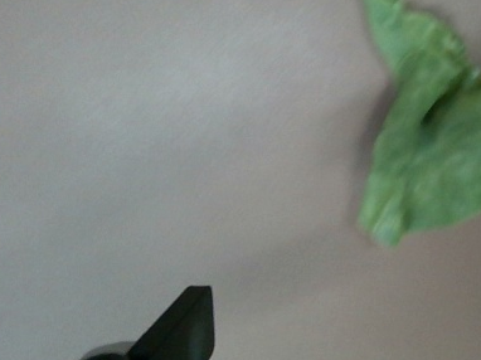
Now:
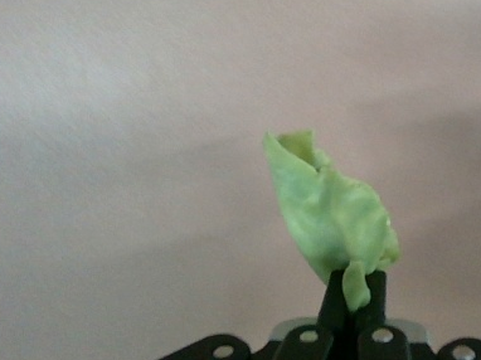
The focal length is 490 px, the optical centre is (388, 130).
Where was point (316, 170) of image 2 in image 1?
moved
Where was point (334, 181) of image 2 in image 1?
moved
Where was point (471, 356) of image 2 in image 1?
on the gripper
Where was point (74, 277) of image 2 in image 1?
out of view
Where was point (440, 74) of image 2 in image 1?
out of view
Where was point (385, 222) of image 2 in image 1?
moved
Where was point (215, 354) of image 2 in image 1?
on the gripper
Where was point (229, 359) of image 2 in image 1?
on the gripper
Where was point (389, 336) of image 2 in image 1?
on the gripper
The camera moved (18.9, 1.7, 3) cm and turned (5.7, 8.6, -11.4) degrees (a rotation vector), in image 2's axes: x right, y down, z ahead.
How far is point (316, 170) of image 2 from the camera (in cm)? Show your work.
In image 1: it moved, so can't triangulate
Depth ≈ 15.2 cm
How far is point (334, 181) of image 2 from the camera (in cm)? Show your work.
In image 1: it moved, so can't triangulate
Depth ≈ 14.7 cm
